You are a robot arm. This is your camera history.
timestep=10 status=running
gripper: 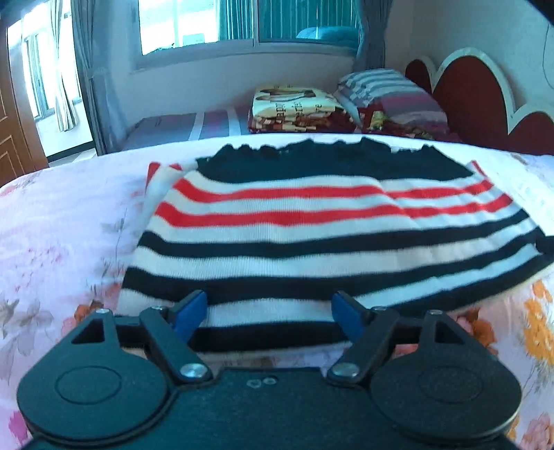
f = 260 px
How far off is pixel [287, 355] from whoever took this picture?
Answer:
~13.5 centimeters
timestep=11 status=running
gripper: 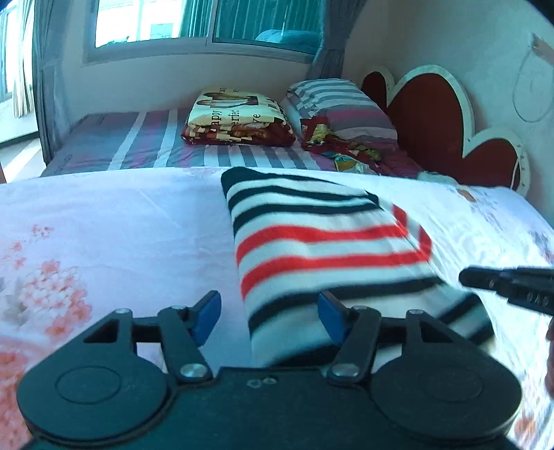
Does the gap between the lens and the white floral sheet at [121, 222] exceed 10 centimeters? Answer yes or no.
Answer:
yes
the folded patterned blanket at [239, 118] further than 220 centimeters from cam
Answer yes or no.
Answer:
no
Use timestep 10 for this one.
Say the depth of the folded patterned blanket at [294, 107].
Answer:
~107.3 centimeters
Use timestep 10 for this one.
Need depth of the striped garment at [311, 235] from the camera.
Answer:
~20.2 centimeters
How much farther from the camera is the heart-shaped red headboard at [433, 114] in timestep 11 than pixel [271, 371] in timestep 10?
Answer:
103.4 centimeters
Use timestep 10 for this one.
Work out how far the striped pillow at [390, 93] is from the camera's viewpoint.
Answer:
~109.6 centimeters
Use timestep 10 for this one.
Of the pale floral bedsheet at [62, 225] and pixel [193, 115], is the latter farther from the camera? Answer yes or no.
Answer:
yes
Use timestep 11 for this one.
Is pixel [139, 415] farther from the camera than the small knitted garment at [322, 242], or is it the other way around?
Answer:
the small knitted garment at [322, 242]
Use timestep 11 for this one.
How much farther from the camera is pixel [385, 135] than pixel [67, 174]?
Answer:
~84.4 centimeters
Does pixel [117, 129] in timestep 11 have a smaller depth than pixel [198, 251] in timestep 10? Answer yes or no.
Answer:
no
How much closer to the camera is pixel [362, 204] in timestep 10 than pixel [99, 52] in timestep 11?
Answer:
79.5 centimeters
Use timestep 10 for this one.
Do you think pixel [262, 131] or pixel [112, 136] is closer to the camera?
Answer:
pixel [262, 131]
